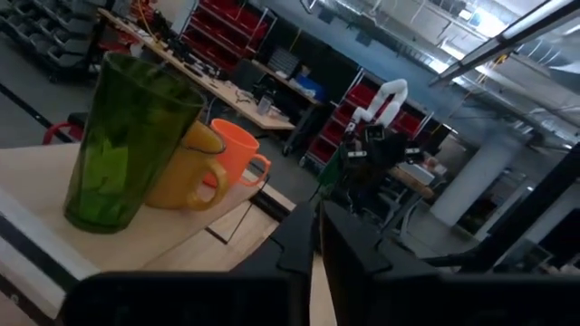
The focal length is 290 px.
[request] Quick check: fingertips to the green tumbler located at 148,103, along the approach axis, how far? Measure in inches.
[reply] 5.7in
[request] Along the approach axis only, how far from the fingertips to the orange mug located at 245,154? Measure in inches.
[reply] 13.5in
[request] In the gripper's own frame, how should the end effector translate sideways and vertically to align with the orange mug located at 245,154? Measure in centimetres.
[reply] 8.5cm left, then 8.5cm down
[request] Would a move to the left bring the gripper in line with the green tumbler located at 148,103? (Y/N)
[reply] Y
